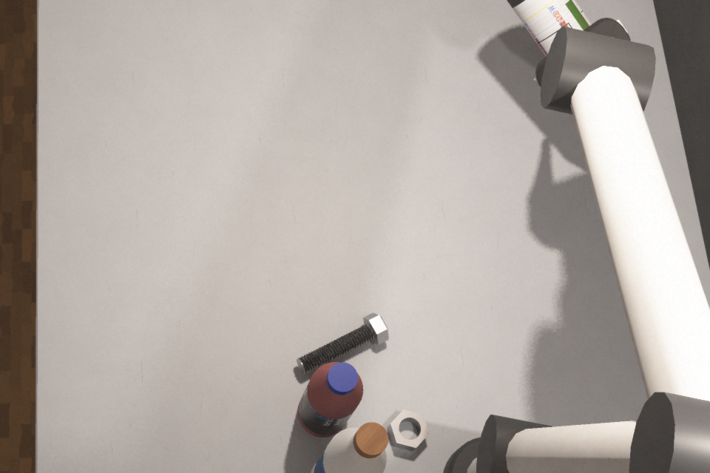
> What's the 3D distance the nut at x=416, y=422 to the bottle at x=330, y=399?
The Euclidean distance from the nut at x=416, y=422 to the bottle at x=330, y=399 measures 0.5 ft.
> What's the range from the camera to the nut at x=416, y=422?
The camera's distance to the nut at x=416, y=422 comes out to 4.2 ft.
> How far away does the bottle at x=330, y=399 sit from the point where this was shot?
Along the camera's viewing axis, the bottle at x=330, y=399 is 3.8 ft out.
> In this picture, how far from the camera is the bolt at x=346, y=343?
The estimated depth of the bolt at x=346, y=343 from the camera is 4.3 ft.
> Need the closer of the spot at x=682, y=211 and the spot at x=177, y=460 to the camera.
For the spot at x=682, y=211 versus the spot at x=177, y=460, closer to the camera is the spot at x=177, y=460.
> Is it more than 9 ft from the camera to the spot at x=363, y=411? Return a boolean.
false
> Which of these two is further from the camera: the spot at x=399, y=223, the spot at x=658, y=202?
Of the spot at x=399, y=223 and the spot at x=658, y=202, the more distant from the viewpoint is the spot at x=399, y=223.
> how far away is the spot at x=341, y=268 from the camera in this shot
The spot at x=341, y=268 lies at roughly 4.5 ft from the camera.
